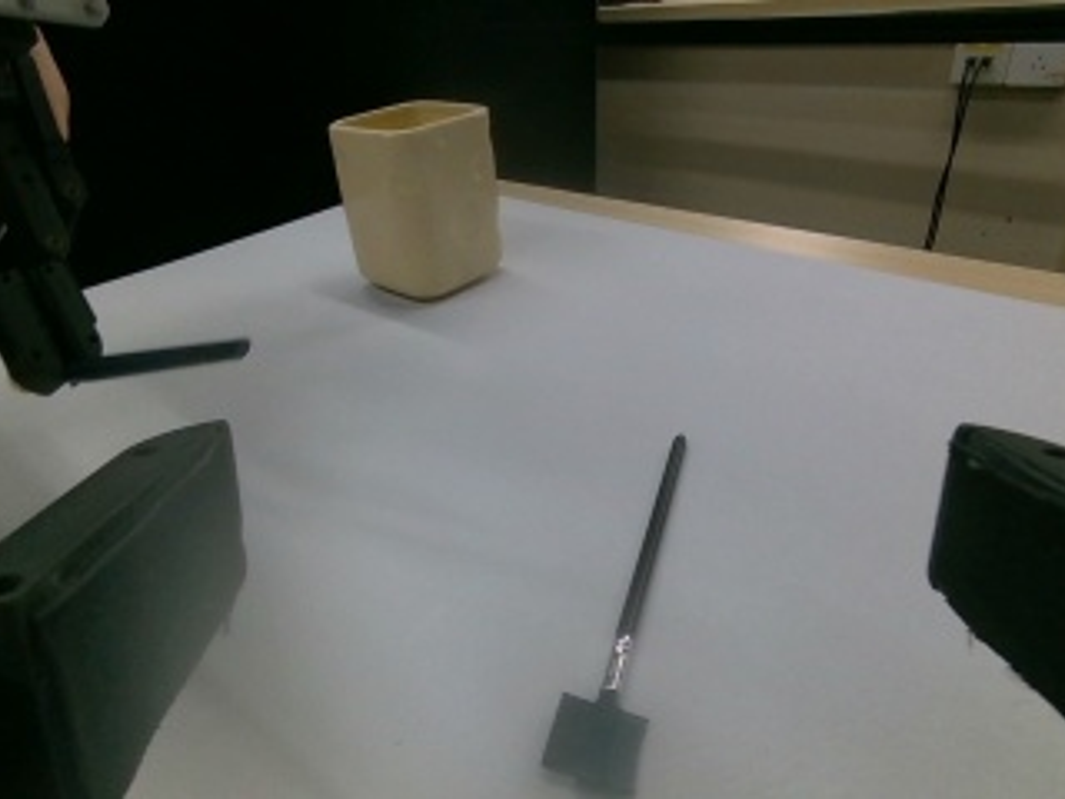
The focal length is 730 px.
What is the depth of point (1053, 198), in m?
1.252
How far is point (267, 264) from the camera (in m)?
0.574
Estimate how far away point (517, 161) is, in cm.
130.9
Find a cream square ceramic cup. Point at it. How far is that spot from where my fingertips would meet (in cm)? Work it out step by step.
Where the fingertips would meet: pixel (575, 440), depth ~ 11.2 cm
Cream square ceramic cup: pixel (414, 154), depth ~ 42.3 cm
Forward = object depth - fingertip depth = 42.3 - 11.2 = 31.1 cm
Right of the fingertips ~ -7.0 cm
Down from the fingertips ~ -14.9 cm
Distance = sqrt(forward**2 + right**2 + down**2) = sqrt(31.1**2 + (-7.0)**2 + (-14.9)**2) = 35.2 cm
